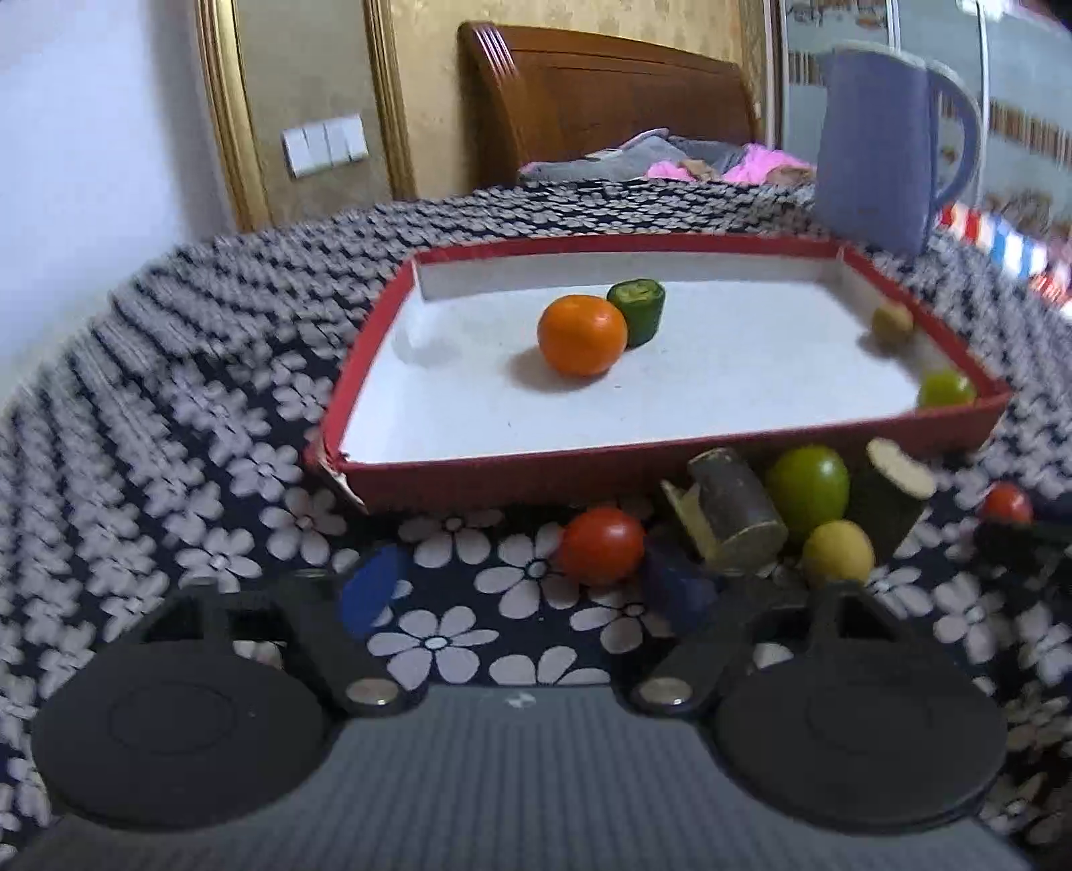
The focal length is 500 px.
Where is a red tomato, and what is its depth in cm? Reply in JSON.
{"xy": [601, 549], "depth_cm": 14.8}
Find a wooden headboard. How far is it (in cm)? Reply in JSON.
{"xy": [549, 95], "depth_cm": 111.4}
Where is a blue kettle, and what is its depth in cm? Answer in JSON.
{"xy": [876, 173], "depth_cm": 37.5}
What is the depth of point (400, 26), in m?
0.837
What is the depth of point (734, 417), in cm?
21.3
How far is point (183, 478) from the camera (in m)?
0.211
